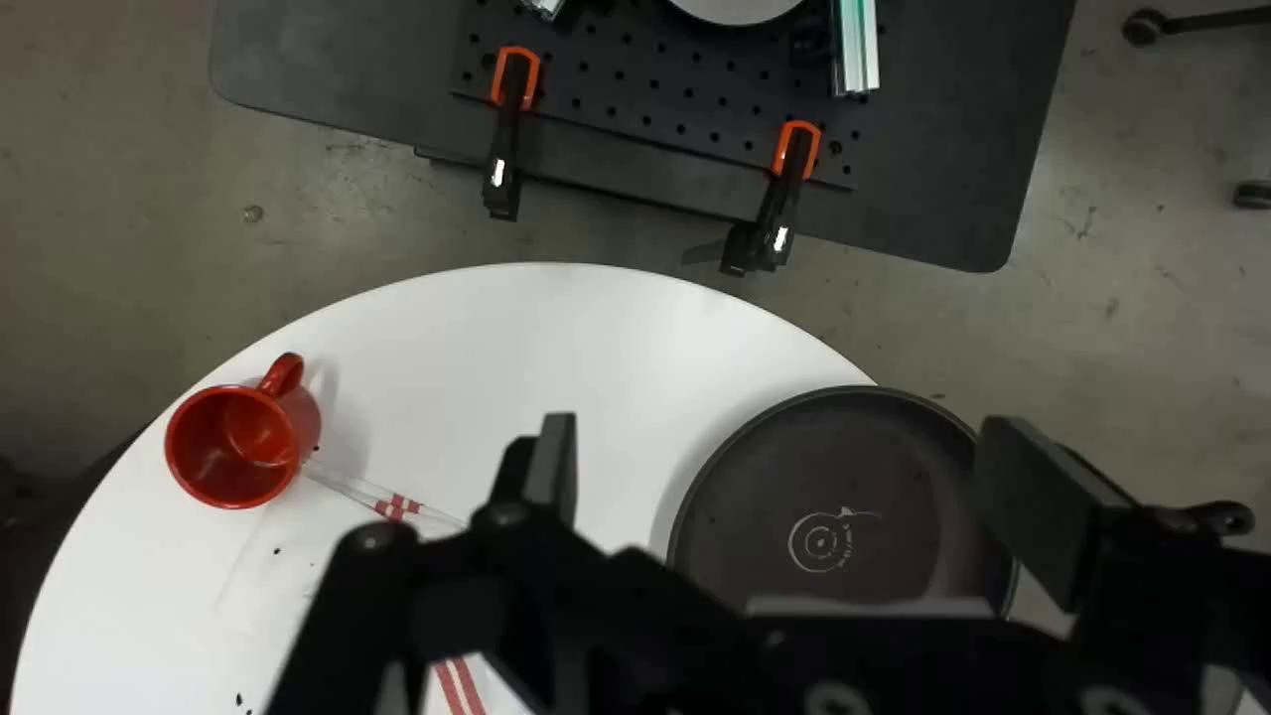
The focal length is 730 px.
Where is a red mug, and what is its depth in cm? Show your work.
Position in the image: (240, 440)
Endpoints: (223, 386), (272, 496)
Span in the image = sqrt((272 - 223)^2 + (496 - 386)^2) = 120 px
Actual span ≈ 8.7 cm
Depth = focal length * actual span / span in the image = 730 * 8.7 / 120 = 52.9 cm
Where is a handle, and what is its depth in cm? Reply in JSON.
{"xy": [280, 380], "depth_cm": 52.0}
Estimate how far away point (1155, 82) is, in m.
1.37
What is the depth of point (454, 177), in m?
1.28
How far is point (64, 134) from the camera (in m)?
1.21
